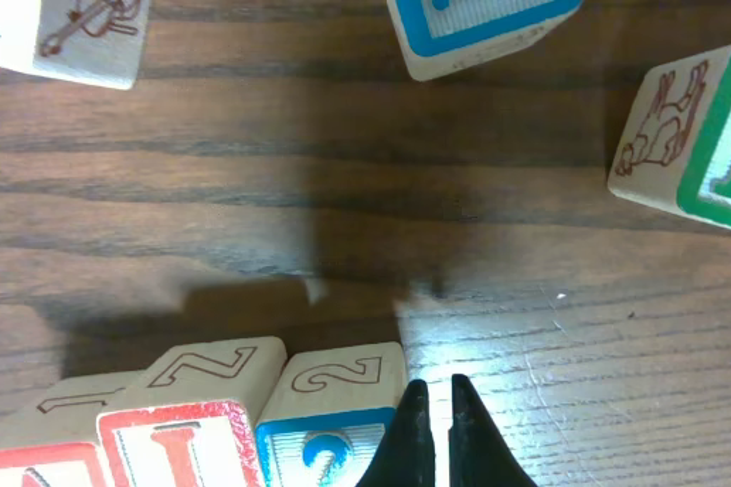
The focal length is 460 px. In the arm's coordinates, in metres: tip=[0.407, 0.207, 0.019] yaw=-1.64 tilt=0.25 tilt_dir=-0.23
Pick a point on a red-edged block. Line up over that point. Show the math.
Red-edged block: pixel (43, 469)
Going straight down, the gripper lands at: (423, 367)
Offset right in the image ≈ -0.077 m
Offset up in the image ≈ -0.007 m
Image right, in the arm's axes = (cos(yaw), sin(yaw)) = (cos(-1.64), sin(-1.64)) = (-0.069, -0.998)
Image up, in the arm's axes = (-sin(yaw), cos(yaw)) = (0.998, -0.069)
Move = offset right × image right + offset up × image up = -0.077 × (-0.069, -0.998) + (-0.007) × (0.998, -0.069) = (-0.002, 0.077) m
New position = tip + move = (0.407, 0.207) + (-0.002, 0.077) = (0.405, 0.284) m
Distance to move = √((-0.002)² + 0.077²) = 0.077 m
Lined up before the move (within 0.02 m)? 0.077 ≥ 0.02, so no
